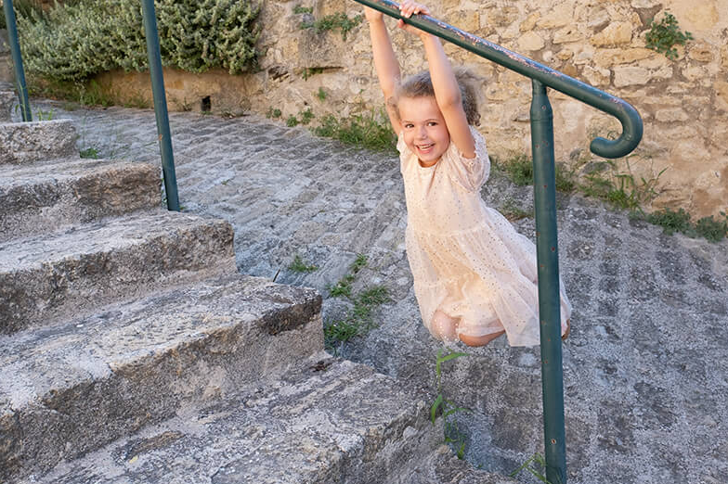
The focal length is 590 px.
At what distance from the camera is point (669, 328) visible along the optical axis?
263 centimetres

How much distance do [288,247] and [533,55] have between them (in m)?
2.12

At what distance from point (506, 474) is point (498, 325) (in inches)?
17.4

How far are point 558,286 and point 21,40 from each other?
24.1 feet

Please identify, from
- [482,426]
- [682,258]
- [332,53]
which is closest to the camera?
[482,426]

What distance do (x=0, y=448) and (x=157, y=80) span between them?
5.08ft

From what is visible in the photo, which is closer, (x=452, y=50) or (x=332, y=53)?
(x=452, y=50)

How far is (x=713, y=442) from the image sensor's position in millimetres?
1990

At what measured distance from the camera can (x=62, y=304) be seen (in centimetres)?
178

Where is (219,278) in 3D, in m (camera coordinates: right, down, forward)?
(-0.52, 0.13, 2.11)

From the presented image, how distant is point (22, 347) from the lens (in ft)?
5.27

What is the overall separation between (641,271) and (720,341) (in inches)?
22.7

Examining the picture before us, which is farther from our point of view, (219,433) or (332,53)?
(332,53)

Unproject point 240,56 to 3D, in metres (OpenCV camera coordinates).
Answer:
(-1.17, -1.77, 5.53)

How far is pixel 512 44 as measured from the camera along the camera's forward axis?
401 cm

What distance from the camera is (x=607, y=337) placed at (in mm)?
2566

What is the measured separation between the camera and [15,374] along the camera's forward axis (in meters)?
1.44

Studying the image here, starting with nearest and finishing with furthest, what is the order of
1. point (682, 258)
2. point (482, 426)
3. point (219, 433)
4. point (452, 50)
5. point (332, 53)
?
point (219, 433) < point (482, 426) < point (682, 258) < point (452, 50) < point (332, 53)

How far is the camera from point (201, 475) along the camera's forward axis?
1.36 meters

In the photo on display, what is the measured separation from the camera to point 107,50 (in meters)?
5.97

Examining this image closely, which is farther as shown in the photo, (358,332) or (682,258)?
(682,258)

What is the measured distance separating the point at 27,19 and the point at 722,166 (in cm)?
714

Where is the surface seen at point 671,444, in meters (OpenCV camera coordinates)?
(1.00, 0.66, 1.97)
